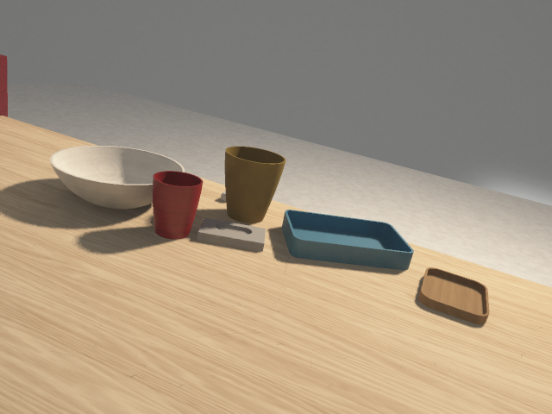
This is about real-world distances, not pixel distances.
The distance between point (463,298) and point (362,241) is 16 cm.
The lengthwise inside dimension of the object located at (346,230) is 16 cm.
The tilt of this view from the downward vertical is 70°.
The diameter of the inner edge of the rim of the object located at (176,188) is 5 cm.
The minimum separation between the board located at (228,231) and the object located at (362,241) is 3 cm.
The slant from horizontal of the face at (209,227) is 0°.
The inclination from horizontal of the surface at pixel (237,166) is 84°.
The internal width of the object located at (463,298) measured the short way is 7 cm.
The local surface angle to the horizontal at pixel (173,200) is 85°.
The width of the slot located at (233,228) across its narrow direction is 2 cm.
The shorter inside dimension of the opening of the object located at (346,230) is 10 cm.
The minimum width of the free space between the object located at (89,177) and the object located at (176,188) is 1 cm.
